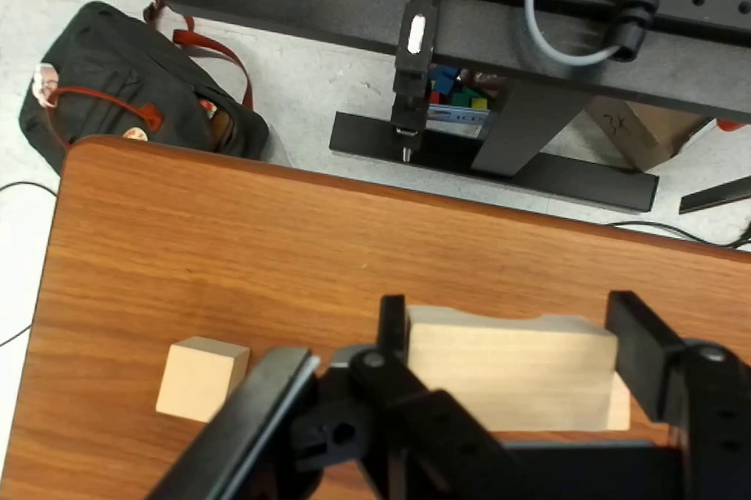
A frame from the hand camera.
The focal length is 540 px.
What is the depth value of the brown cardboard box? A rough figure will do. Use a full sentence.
The camera sees the brown cardboard box at a depth of 0.90 m.
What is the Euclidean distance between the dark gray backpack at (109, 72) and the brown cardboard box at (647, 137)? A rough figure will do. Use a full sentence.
distance from the dark gray backpack at (109, 72) to the brown cardboard box at (647, 137) is roughly 0.87 m
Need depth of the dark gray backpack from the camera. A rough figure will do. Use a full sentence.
Along the camera's viewing axis, the dark gray backpack is 0.85 m out.
